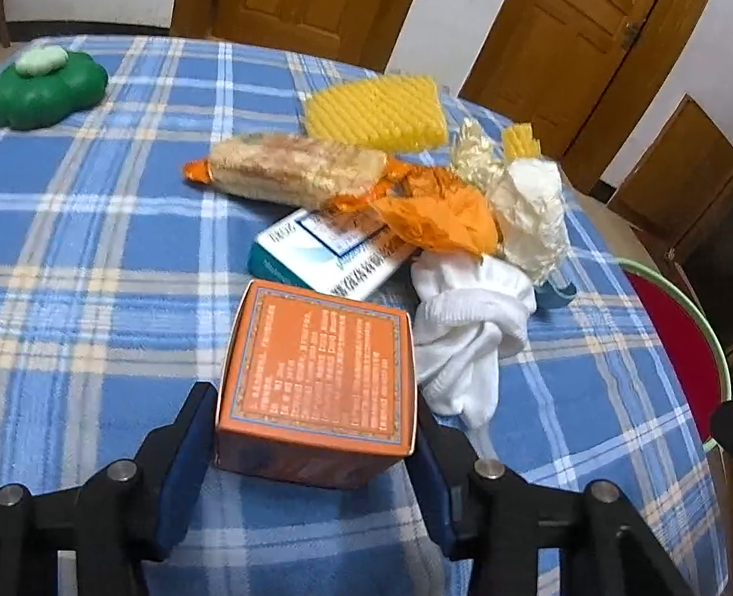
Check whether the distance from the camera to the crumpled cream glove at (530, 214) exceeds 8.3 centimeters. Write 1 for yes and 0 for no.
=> 1
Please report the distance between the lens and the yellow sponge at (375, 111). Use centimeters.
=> Somewhere near 20.9 centimeters.
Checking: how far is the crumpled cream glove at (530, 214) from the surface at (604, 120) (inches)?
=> The distance is about 90.7 inches.
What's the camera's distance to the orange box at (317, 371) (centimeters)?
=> That's 9.8 centimeters.
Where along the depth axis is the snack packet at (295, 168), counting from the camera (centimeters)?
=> About 17.2 centimeters from the camera.
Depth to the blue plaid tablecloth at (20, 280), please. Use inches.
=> The camera is 4.9 inches from the blue plaid tablecloth at (20, 280).
